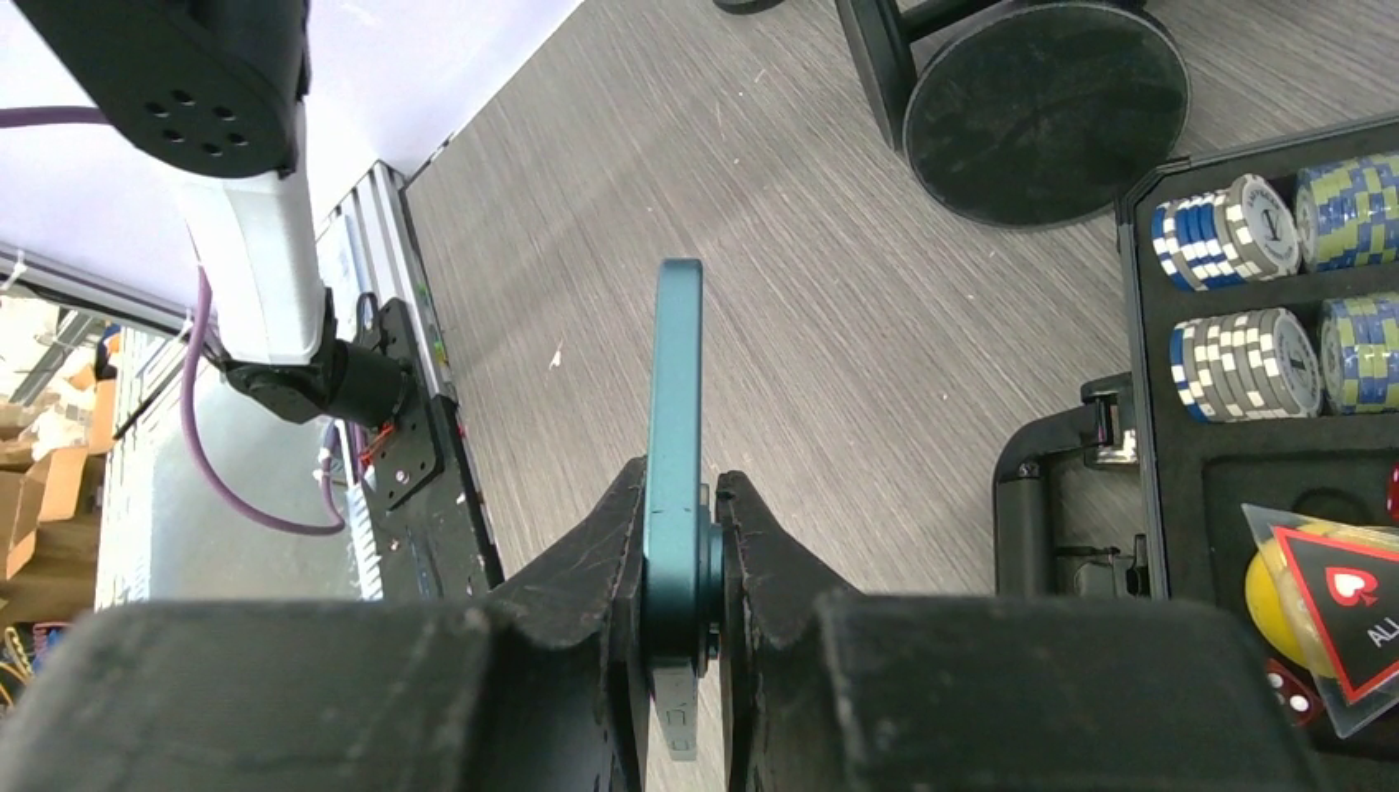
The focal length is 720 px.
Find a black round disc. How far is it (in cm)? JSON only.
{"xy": [1051, 98], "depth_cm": 29.8}
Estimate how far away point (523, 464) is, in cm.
51.0
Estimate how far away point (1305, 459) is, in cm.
23.9
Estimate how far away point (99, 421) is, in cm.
269.1
